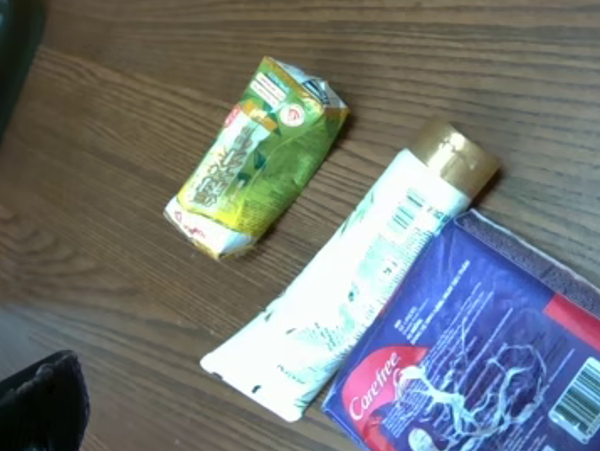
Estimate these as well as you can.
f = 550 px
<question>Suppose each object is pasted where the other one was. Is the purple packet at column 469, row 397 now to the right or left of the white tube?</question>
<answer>Left</answer>
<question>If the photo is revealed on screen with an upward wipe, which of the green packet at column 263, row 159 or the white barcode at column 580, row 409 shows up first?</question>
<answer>The white barcode</answer>
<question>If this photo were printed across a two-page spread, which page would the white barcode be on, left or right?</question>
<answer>Right</answer>
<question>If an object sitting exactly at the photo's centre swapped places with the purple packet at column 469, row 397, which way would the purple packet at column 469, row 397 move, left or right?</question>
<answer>Left</answer>
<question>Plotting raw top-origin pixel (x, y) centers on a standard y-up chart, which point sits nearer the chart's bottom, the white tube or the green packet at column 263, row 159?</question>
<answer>The green packet</answer>
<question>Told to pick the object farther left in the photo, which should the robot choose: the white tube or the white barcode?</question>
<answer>The white tube</answer>
